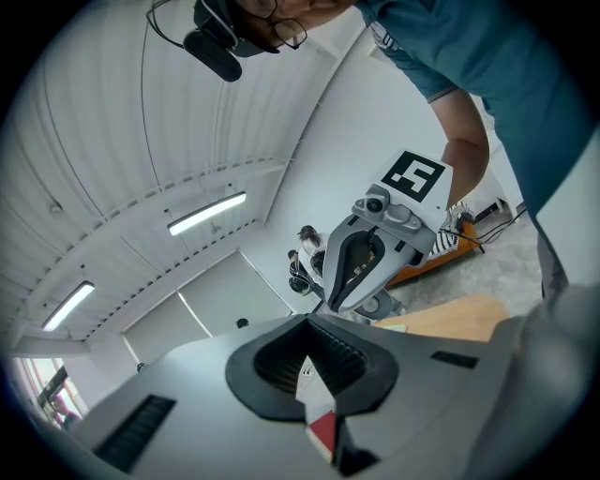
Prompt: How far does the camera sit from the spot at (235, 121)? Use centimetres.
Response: around 119.8 centimetres

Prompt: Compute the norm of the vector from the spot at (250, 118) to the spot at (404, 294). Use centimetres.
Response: around 279.4 centimetres

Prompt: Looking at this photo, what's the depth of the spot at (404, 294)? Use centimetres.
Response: around 145.0 centimetres

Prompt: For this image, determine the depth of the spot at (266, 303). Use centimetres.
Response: around 301.3 centimetres

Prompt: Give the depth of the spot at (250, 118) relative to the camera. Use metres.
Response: around 1.298 metres

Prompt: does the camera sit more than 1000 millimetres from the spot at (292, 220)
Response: yes

